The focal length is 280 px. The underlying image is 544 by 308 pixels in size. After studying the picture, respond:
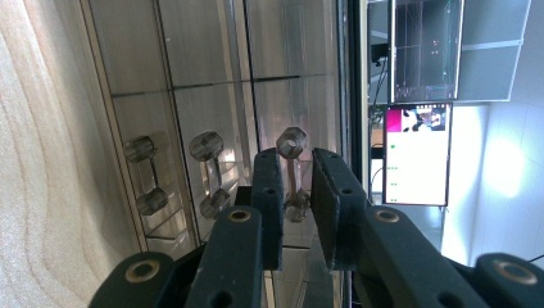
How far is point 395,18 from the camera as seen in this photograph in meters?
1.785

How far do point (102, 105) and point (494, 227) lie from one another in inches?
151.27

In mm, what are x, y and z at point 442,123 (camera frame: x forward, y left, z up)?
(1804, -1117, 201)

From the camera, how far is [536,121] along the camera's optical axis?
2.550 m

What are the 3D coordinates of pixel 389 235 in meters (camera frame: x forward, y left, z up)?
(0.062, -0.027, -0.018)

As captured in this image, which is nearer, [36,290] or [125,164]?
[36,290]

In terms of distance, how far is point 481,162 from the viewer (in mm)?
2875

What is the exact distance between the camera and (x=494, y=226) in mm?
2952

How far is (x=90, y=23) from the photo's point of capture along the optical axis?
117mm

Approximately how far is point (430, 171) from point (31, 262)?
7.002 ft

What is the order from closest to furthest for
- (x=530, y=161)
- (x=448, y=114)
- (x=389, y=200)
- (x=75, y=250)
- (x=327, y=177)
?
1. (x=327, y=177)
2. (x=75, y=250)
3. (x=448, y=114)
4. (x=389, y=200)
5. (x=530, y=161)

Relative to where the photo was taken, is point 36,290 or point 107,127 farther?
point 107,127

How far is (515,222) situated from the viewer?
2.838 meters

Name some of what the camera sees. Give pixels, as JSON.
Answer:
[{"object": "clear bar handle", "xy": [293, 173]}]

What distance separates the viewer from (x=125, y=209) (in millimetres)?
135

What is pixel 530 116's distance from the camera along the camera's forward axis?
8.461 ft

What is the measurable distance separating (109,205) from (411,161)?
80.95 inches

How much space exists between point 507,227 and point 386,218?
12.492 feet
